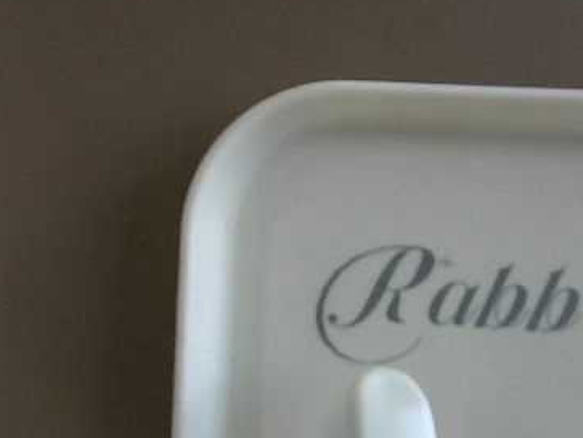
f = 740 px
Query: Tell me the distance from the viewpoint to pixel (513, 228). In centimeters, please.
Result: Approximately 16.6 centimeters
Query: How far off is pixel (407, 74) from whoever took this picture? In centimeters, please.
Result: Approximately 17.0 centimeters
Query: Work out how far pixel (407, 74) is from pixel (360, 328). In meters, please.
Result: Approximately 0.060 meters
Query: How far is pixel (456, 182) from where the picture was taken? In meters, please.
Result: Approximately 0.167 meters
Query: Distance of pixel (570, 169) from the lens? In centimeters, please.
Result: Approximately 16.4 centimeters
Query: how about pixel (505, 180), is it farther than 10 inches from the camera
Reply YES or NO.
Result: NO
